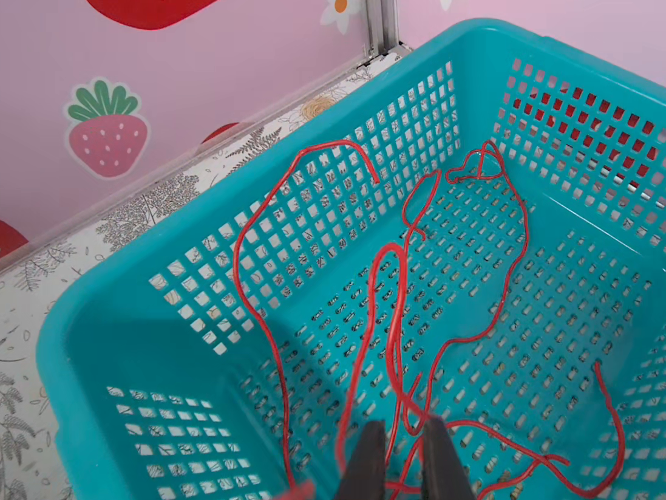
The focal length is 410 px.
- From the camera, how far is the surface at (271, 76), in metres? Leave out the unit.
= 0.482
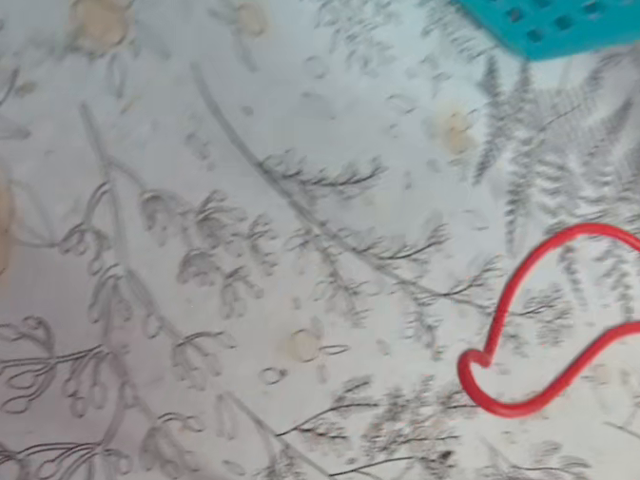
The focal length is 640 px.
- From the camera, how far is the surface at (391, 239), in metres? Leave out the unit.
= 0.212
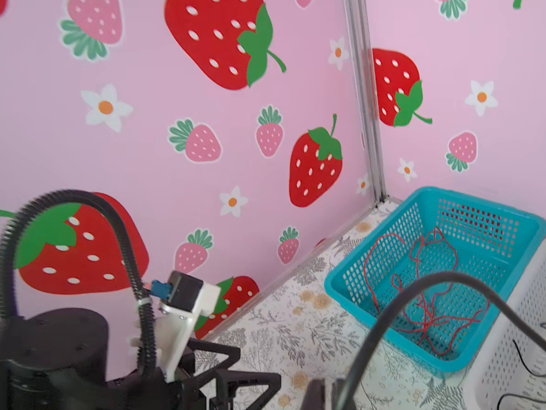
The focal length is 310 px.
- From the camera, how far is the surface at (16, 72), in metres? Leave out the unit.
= 0.476
